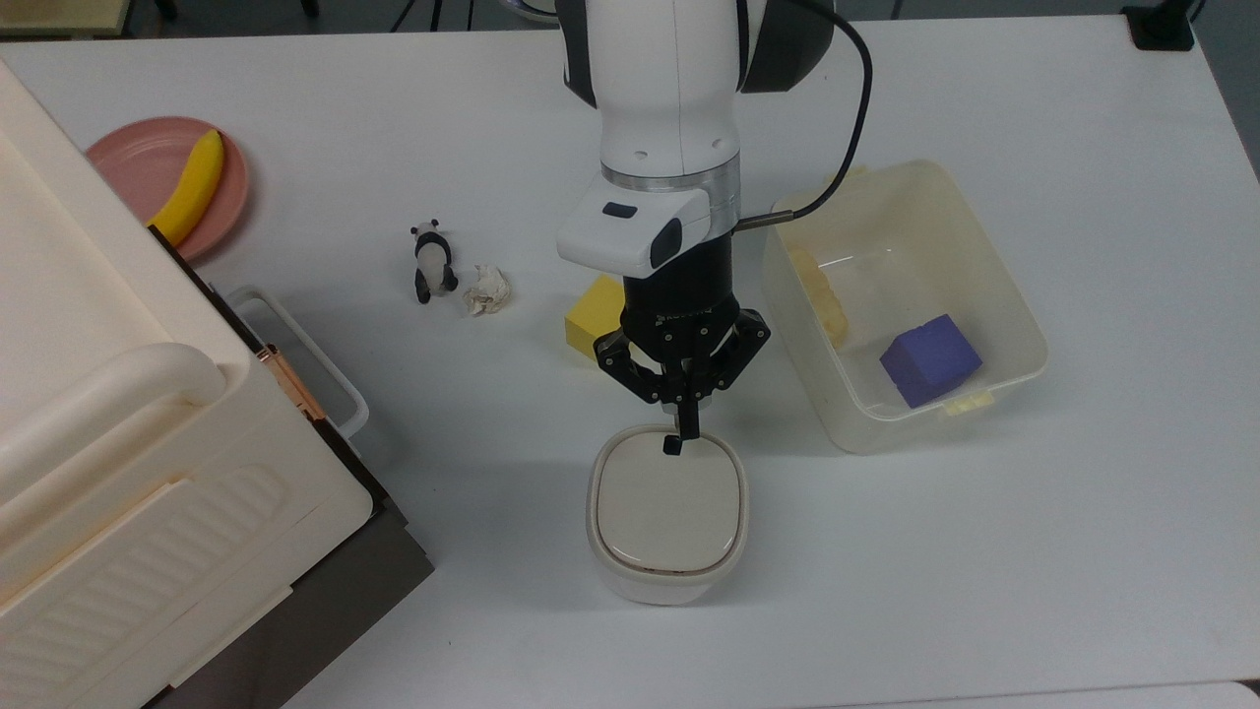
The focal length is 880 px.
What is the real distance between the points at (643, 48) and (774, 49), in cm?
12.8
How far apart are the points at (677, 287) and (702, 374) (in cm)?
9.1
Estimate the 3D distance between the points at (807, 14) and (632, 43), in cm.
14.3
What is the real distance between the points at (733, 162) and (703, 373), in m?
0.164
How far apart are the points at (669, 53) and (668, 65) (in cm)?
0.6
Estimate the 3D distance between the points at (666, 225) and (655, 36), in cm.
10.3
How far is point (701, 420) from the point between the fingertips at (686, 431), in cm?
1.8
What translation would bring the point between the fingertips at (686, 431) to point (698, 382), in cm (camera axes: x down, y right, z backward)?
-3.9, 0.6, 4.0
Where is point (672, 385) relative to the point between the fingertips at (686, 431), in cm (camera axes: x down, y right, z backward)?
-3.7, -1.3, 4.2
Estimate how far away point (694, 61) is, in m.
0.476
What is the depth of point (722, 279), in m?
0.576
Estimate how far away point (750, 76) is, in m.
0.580
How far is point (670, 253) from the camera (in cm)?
51.9
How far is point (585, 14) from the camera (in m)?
0.525
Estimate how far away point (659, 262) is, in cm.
51.2
